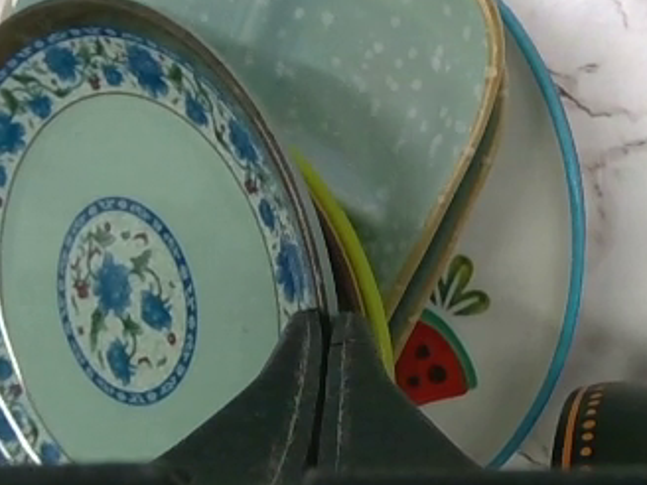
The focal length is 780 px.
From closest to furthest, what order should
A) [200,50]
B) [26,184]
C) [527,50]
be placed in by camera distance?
[200,50] < [527,50] < [26,184]

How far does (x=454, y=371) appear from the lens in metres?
0.227

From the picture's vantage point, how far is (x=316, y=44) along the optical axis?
19.6 cm

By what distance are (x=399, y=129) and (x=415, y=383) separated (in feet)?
0.283

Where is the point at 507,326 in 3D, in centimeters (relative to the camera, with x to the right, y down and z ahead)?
(5.2, 2.4, 21.8)

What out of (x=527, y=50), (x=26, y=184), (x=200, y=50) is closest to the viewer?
(x=200, y=50)

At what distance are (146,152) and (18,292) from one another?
70 millimetres

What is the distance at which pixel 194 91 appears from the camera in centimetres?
17.4

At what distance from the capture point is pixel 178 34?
0.556ft

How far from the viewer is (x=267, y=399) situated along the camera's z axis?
9.9 cm

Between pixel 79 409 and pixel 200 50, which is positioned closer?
pixel 200 50

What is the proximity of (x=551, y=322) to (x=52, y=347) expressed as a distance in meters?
0.143

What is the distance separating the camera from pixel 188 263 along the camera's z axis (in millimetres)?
193

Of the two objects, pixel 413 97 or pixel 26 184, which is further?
pixel 26 184

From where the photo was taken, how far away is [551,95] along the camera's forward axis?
18.9cm

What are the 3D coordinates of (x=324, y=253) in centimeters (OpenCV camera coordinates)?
(0.0, 0.2, 15.6)

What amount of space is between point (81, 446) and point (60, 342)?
32mm

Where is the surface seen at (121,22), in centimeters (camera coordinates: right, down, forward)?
(-4.6, -5.0, 17.6)

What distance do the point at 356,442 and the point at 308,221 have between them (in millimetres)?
77

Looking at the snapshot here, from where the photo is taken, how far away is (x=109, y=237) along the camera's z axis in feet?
0.677

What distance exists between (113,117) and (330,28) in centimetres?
5.8

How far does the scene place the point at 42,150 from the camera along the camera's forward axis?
0.210 m

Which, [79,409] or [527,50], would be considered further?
[79,409]
